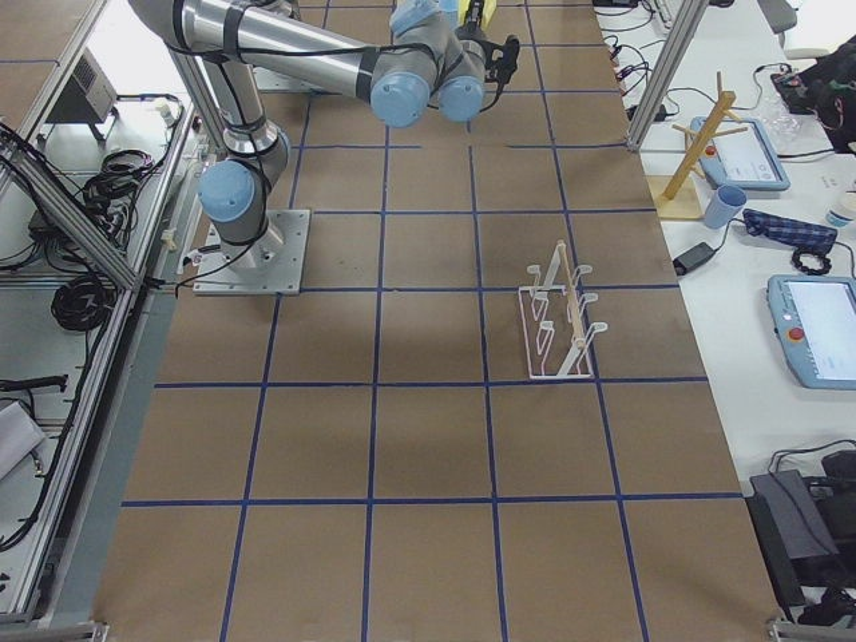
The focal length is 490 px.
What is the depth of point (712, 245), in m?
1.328
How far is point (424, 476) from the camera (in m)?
0.967
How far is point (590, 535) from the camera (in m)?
0.913
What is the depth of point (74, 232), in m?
1.658
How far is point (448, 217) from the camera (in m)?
1.292
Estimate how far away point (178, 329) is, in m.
1.130
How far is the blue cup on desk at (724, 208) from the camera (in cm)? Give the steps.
Opposite edges: (713, 229), (734, 188)
Real size ≈ 11.8 cm
Apparent size = √((734 - 713)² + (229 - 188)²) = 46 px
Distance from the camera = focal length · real size / apparent size = 490 · 11.8 / 46 = 125.7 cm
